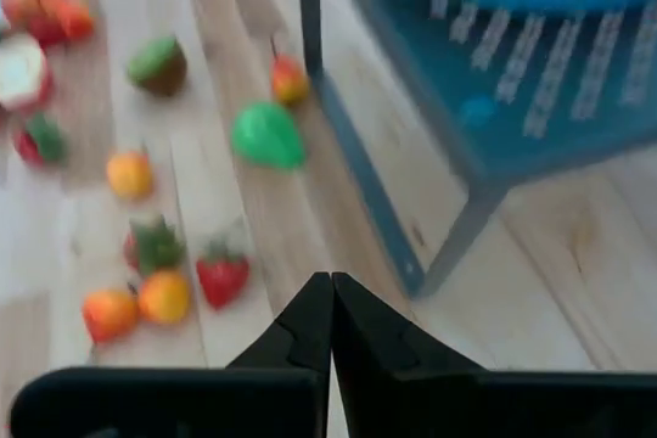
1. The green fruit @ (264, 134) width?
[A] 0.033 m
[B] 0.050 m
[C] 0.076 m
B
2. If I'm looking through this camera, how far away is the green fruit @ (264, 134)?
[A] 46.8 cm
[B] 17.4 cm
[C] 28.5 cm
C
